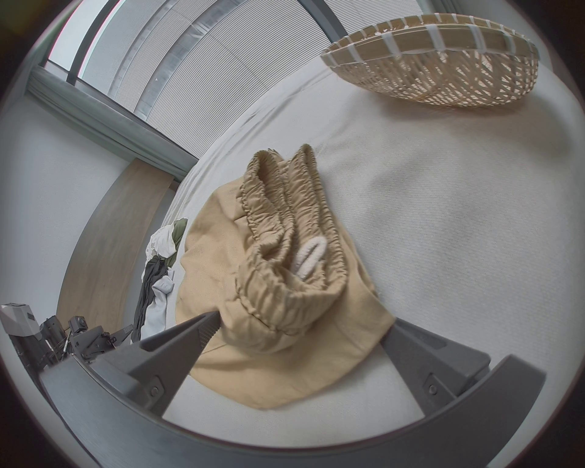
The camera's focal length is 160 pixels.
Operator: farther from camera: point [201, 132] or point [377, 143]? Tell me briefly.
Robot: That's point [201, 132].
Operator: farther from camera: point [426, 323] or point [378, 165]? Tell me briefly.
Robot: That's point [378, 165].
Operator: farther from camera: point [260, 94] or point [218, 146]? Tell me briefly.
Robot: That's point [260, 94].
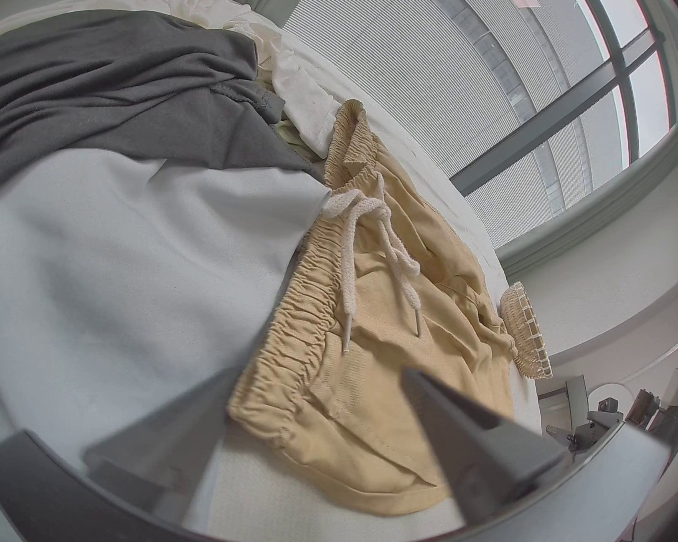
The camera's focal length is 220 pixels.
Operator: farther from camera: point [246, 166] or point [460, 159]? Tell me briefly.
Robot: That's point [460, 159].
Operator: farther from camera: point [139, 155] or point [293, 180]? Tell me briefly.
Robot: That's point [293, 180].
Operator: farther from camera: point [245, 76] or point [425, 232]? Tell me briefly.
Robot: That's point [425, 232].
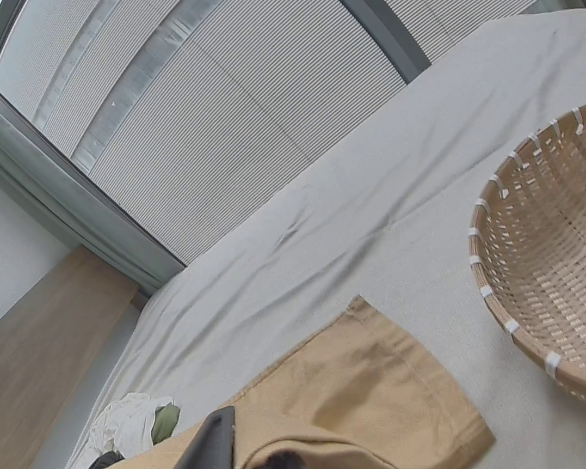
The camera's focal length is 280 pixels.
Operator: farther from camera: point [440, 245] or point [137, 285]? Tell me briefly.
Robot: That's point [137, 285].
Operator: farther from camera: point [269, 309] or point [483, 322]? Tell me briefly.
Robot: That's point [269, 309].
